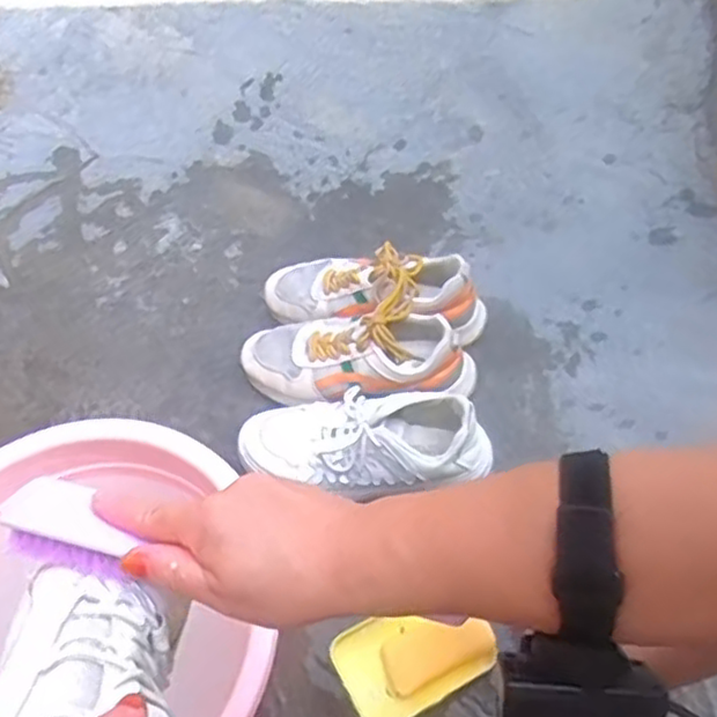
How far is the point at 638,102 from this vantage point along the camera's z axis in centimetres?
104.7

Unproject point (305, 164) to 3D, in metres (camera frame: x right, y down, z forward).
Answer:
(-0.072, -0.267, 1.043)

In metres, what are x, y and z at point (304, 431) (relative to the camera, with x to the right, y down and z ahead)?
(-0.054, 0.074, 0.760)

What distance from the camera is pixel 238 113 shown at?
109.3 centimetres

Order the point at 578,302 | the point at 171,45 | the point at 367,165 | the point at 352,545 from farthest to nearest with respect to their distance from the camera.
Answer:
1. the point at 171,45
2. the point at 367,165
3. the point at 578,302
4. the point at 352,545

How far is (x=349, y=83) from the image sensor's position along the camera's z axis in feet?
3.626

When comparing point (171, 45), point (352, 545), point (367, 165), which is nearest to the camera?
point (352, 545)

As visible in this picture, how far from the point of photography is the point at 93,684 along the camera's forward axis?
13.33 inches

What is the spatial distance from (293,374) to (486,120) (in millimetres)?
499

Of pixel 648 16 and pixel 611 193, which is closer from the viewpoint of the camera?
pixel 611 193

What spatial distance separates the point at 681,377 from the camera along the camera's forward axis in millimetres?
834

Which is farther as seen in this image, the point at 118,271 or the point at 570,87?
the point at 570,87

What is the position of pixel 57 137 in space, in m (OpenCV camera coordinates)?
(-0.436, -0.321, 1.096)

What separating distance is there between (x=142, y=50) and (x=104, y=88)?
98 millimetres

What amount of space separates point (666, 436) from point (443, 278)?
0.960 ft

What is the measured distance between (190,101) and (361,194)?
1.055 feet

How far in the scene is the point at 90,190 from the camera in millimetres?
1038

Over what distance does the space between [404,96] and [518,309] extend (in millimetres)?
397

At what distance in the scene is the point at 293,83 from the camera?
3.663 feet

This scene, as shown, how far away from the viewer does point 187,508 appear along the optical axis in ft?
1.237

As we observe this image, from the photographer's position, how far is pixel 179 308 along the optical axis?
0.923m

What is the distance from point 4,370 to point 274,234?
1.205 ft

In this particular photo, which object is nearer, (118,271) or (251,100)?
(118,271)
